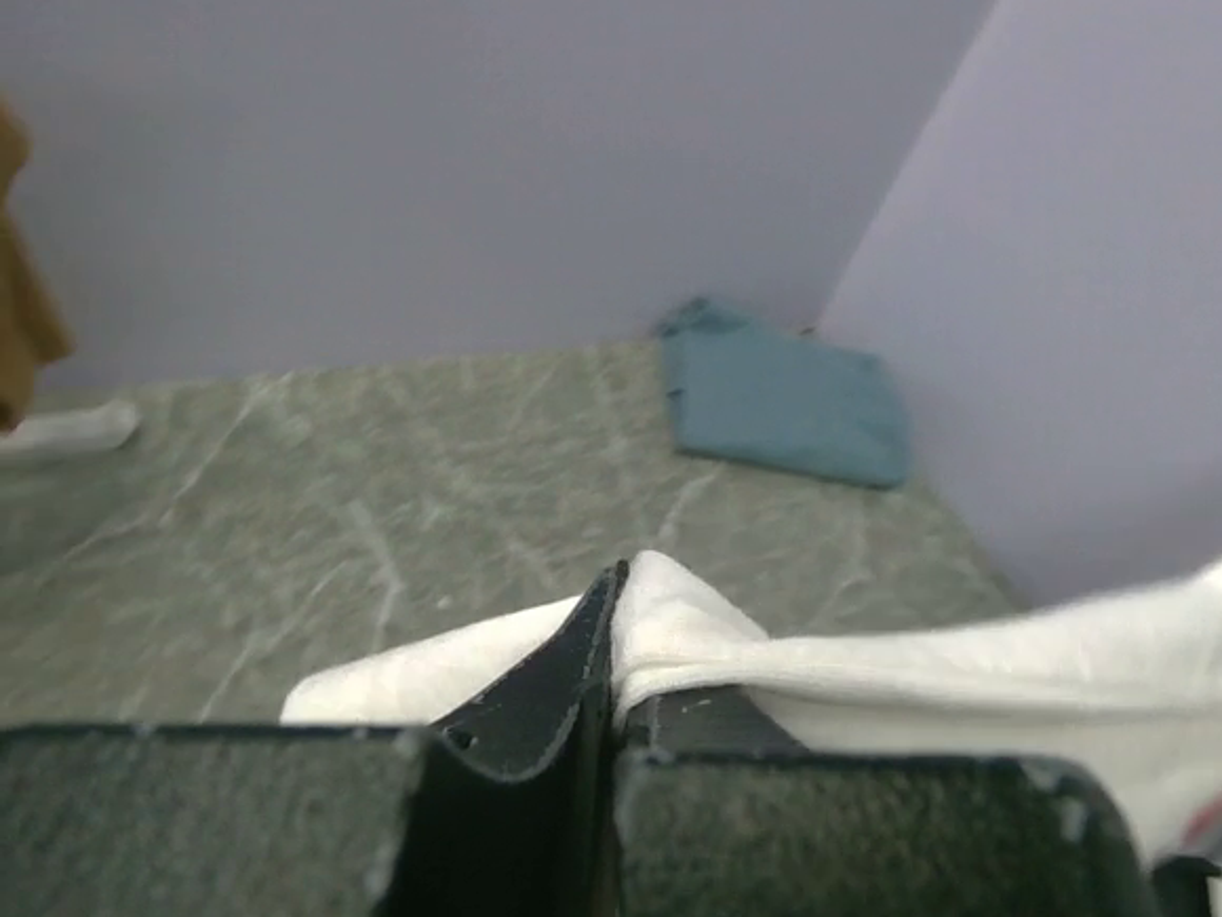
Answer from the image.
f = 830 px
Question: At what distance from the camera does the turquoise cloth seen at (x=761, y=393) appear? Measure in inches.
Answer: 37.6 inches.

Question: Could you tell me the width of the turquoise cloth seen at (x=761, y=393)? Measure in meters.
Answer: 0.287 meters.

